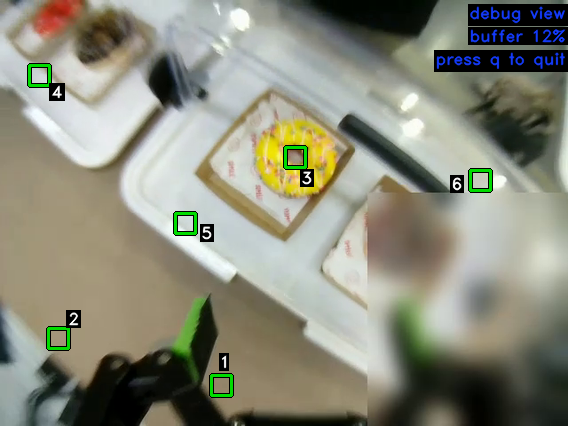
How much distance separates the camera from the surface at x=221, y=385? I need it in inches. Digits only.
13.9
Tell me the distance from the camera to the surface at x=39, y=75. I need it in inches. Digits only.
14.0
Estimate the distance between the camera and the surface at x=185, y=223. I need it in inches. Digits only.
14.4
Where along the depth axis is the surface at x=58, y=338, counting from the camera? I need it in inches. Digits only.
13.0
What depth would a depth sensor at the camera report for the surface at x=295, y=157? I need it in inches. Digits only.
14.7
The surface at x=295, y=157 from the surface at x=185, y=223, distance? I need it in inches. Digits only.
5.9
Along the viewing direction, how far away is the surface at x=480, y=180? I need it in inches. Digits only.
16.4
